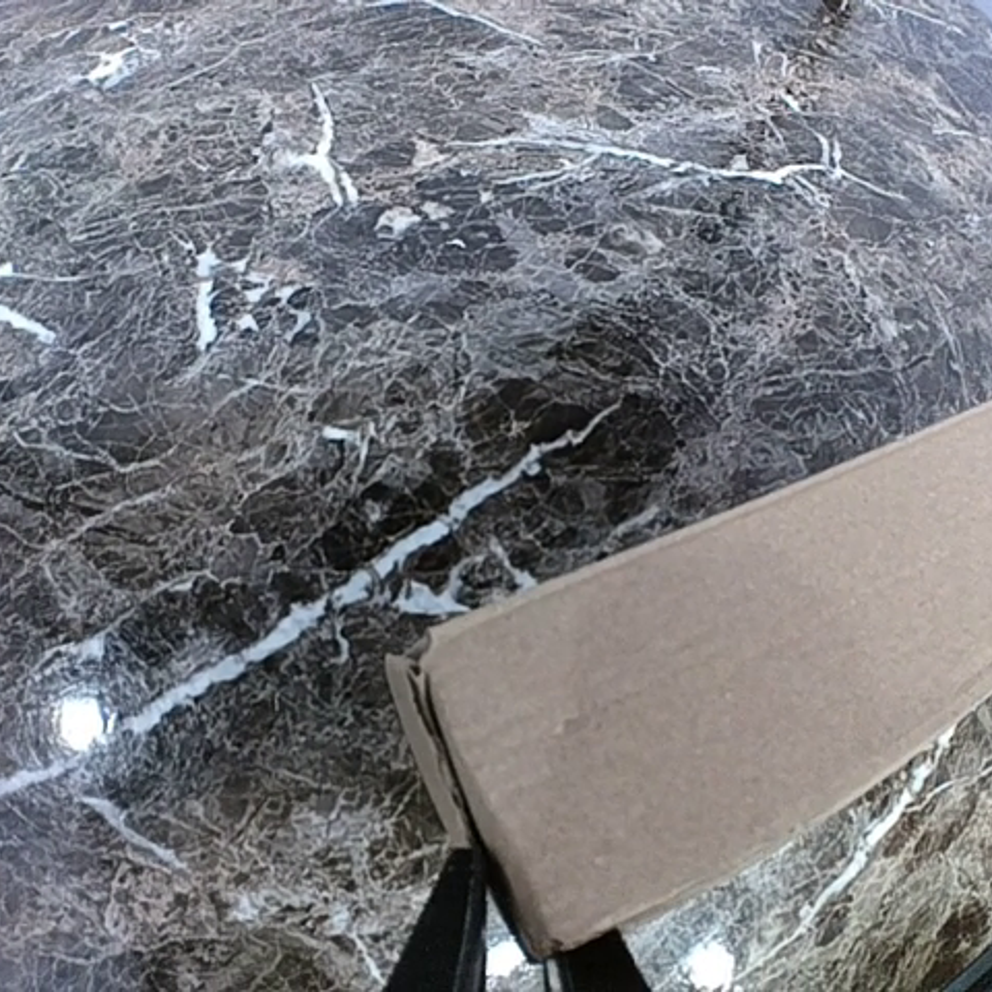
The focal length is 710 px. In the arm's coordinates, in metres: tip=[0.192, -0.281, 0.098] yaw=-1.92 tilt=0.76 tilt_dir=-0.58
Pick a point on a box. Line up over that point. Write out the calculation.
Box: pixel (635, 724)
Spot straight below the gripper: (514, 875)
Error right in the picture: about 0.016 m
Error up in the picture: about 0.022 m
Picture right, in the arm's axes = (cos(yaw), sin(yaw)) = (cos(-1.92), sin(-1.92)) = (-0.342, -0.940)
Picture up, in the arm's axes = (-sin(yaw), cos(yaw)) = (0.940, -0.342)
Move = error right * picture right + error up * picture up = 0.016 * (-0.342, -0.940) + 0.022 * (0.940, -0.342) = (0.015, -0.023) m
Target = tip + move = (0.192, -0.281) + (0.015, -0.023) = (0.207, -0.304) m
Distance to move = sqrt(0.015^2 + (-0.023)^2) = 0.027 m
Lined up before moving (within 0.02 m)? 0.027 >= 0.02, so no
